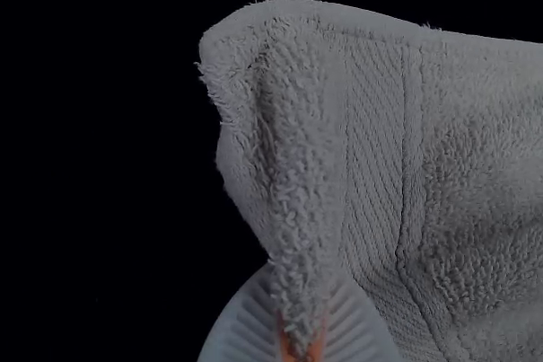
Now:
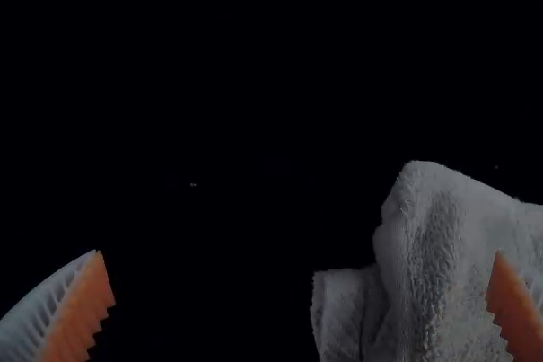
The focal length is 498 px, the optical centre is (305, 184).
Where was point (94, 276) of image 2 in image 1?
on the gripper
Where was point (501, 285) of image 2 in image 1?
on the gripper
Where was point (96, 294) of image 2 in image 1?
on the gripper
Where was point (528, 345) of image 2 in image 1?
on the gripper
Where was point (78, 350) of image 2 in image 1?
on the gripper
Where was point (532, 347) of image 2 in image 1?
on the gripper
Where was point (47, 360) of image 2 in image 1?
on the gripper
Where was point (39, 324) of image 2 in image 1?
on the gripper
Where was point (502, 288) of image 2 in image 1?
on the gripper
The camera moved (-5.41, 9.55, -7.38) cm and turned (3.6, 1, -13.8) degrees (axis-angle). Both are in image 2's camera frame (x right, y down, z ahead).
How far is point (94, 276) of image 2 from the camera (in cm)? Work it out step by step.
In image 1: it moves with the camera, so can't triangulate
Depth by eye ≈ 10.8 cm
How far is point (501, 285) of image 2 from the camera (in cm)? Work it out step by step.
In image 1: it moves with the camera, so can't triangulate
Depth by eye ≈ 11.0 cm
